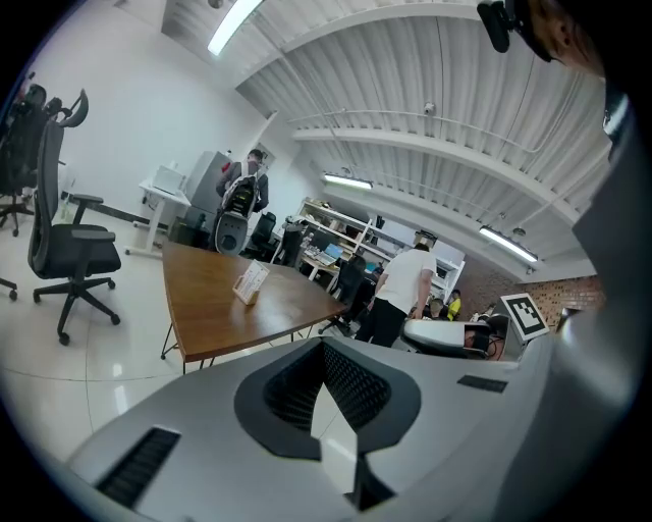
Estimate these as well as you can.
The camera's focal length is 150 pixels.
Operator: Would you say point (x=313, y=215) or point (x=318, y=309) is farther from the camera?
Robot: point (x=313, y=215)
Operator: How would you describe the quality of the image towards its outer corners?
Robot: The corners are black because of the circular fisheye view.
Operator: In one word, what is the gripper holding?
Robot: Nothing
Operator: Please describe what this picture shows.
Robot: A wide fisheye view shows an office or workshop with a wooden table, office chairs, shelving and several people beneath a white corrugated ceiling.
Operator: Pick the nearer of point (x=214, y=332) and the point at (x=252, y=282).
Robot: point (x=214, y=332)
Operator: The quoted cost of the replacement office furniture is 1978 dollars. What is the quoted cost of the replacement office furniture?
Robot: 1978 dollars
